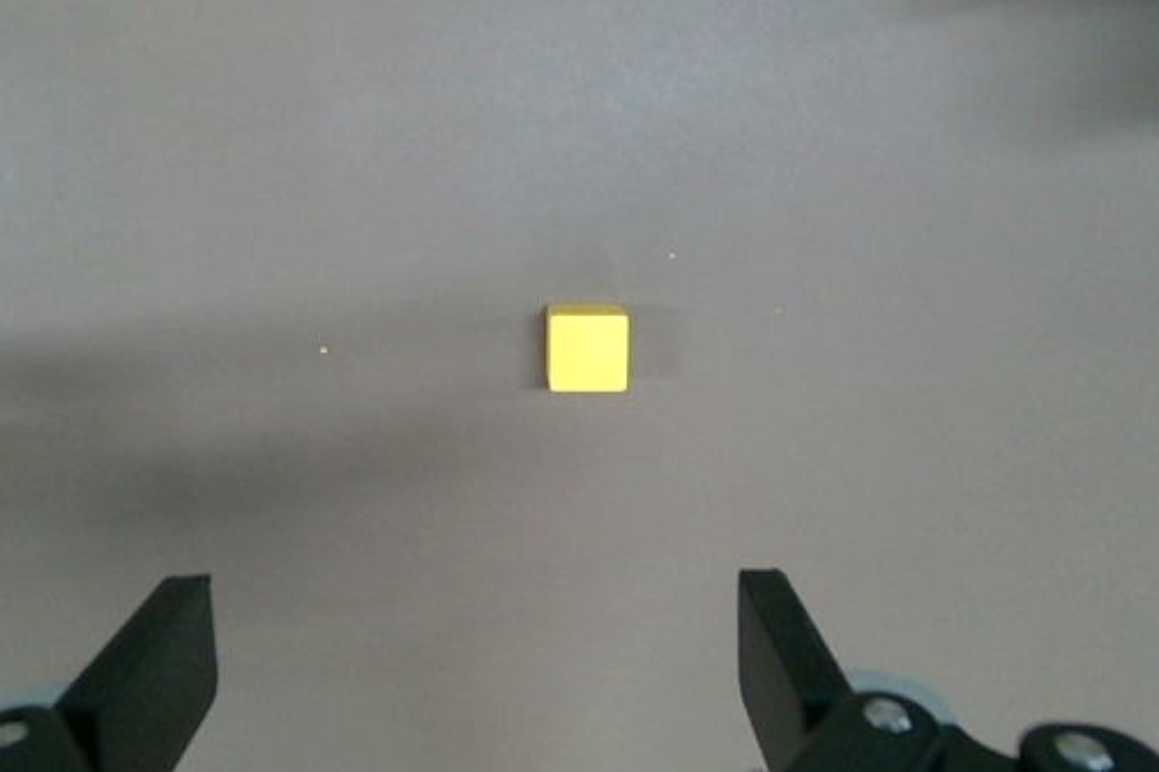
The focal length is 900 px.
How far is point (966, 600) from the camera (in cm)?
63.4
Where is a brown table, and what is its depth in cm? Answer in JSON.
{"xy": [139, 54], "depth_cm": 58.4}
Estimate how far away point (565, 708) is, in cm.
64.0
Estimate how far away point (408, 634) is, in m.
0.632
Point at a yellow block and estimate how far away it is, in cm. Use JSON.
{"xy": [586, 344], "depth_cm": 57.2}
